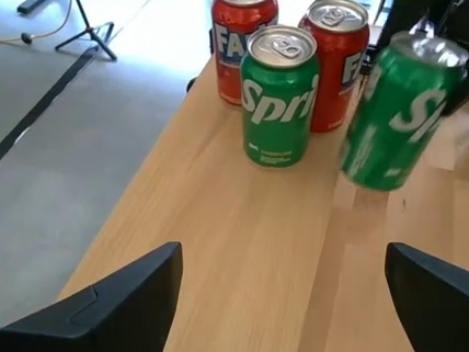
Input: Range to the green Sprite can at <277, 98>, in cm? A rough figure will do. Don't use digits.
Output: twenty-eight centimetres
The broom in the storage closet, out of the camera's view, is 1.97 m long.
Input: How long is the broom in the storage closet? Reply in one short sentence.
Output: The broom is 1.97 m long.
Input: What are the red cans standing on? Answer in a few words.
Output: On the wooden table
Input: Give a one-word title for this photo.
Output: Cans
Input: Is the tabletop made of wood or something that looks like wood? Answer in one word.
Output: Yes
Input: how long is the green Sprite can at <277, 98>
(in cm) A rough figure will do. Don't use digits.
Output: thirteen centimetres
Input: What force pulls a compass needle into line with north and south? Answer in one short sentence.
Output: The Earth's magnetic force lines up the needle.
